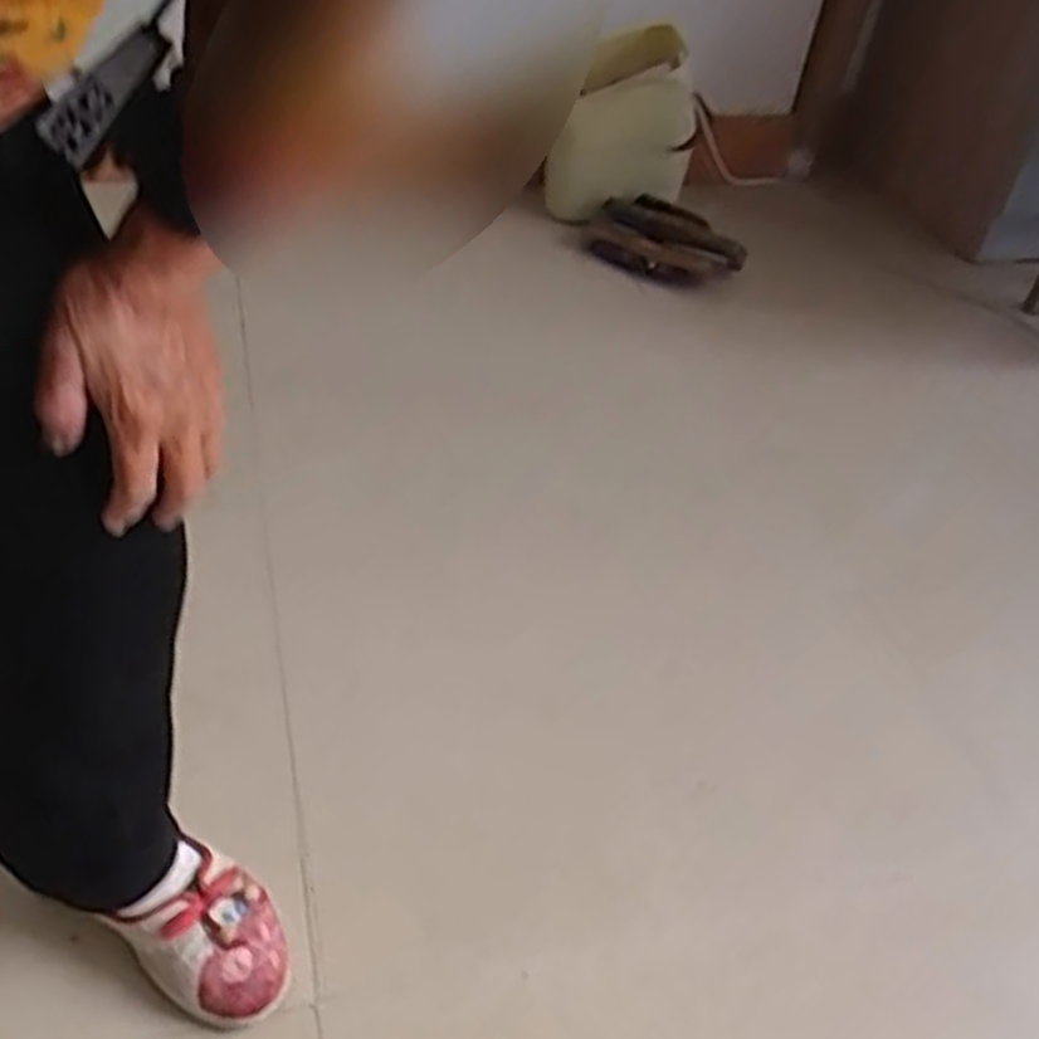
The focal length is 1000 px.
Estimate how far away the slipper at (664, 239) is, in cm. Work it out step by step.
Edge pixels: (591, 219), (741, 268)
Physical size across the view ~ 23.6 cm
Size in pixels = sqrt((741 - 591)**2 + (268 - 219)**2) = 158 px
Depth = focal length * physical size / size in pixels = 1000 * 23.6 / 158 = 149.4 cm
